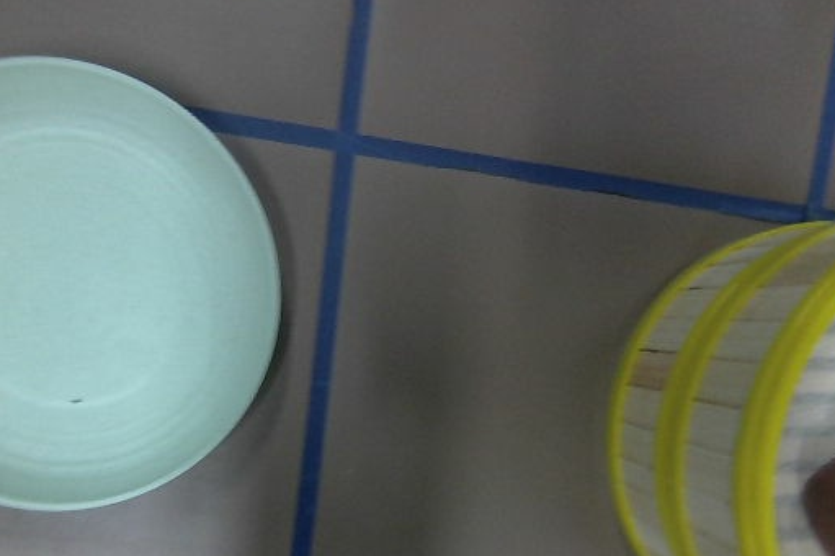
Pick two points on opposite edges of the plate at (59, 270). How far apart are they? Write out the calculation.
Physical span ≈ 20.0 cm
Edges: (59, 59), (59, 509)
Apparent span = 509 - 59 = 450 px
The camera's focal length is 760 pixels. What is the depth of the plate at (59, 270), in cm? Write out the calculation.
Depth = focal length · physical span / apparent span = 760 · 20.0 / 450 = 33.8 cm
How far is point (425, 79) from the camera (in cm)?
37.0
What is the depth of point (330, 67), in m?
0.365
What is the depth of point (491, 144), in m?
0.376
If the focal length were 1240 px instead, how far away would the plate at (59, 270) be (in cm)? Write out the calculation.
Depth = focal length · physical span / apparent span = 1240 · 20.0 / 450 = 55.1 cm
